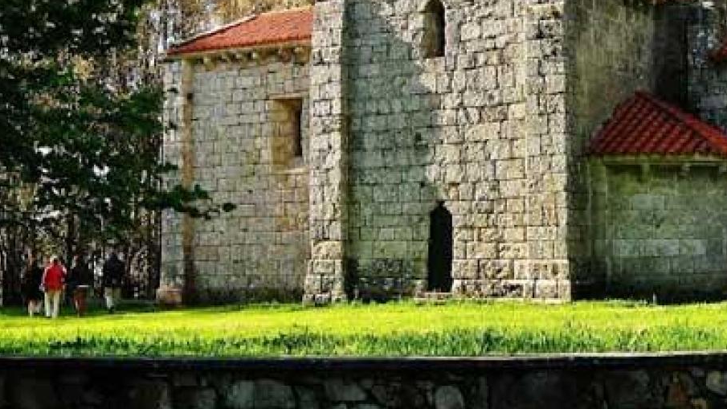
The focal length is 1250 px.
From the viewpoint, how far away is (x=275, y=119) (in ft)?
85.4

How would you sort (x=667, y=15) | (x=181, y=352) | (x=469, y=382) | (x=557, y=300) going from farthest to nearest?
(x=667, y=15), (x=557, y=300), (x=181, y=352), (x=469, y=382)

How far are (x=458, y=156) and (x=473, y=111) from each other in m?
0.86

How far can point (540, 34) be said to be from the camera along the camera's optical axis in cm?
2155

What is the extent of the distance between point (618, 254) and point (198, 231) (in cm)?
952

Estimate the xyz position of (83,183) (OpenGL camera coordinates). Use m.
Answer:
(-1.61, 0.12, -7.28)

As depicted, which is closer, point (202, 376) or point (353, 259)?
point (202, 376)

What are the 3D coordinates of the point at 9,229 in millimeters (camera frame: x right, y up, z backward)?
(-2250, -155, -8081)

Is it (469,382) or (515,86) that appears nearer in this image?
(469,382)

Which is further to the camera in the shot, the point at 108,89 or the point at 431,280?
the point at 431,280

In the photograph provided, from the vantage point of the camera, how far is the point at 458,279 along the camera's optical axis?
879 inches

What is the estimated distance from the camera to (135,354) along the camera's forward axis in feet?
30.3

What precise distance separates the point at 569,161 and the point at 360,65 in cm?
481

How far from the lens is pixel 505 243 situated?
21.8 metres

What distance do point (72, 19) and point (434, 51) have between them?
1645 centimetres

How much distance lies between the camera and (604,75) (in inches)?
888

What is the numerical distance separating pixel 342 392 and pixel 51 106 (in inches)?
103

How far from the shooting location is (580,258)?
2126cm

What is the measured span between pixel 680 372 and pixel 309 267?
624 inches

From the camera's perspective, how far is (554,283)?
2102 cm

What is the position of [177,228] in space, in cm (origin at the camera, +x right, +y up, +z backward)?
(-394, -50, -2676)

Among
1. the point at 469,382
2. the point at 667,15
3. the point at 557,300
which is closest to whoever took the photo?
the point at 469,382

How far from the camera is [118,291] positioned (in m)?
29.7
